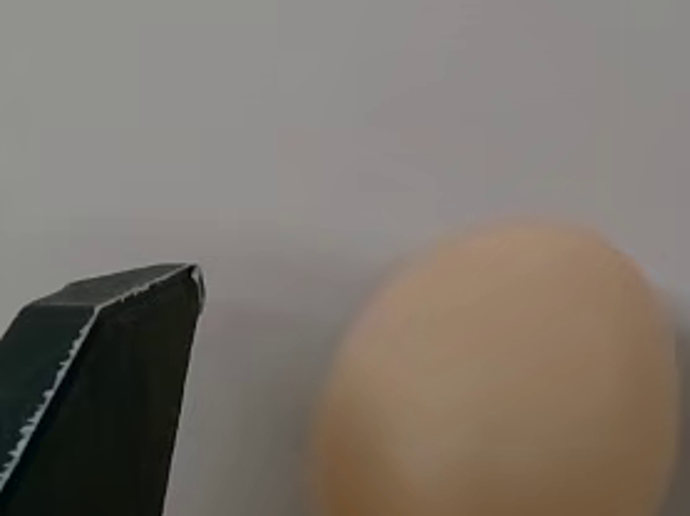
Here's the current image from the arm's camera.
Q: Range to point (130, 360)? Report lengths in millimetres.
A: ~79 millimetres
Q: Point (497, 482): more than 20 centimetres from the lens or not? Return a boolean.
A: false
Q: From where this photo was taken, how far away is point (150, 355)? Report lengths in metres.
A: ~0.085 metres
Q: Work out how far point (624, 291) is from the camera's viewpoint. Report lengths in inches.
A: ~4.3 inches
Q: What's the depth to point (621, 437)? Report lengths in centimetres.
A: ~10.2 centimetres
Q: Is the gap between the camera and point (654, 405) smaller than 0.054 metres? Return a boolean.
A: false
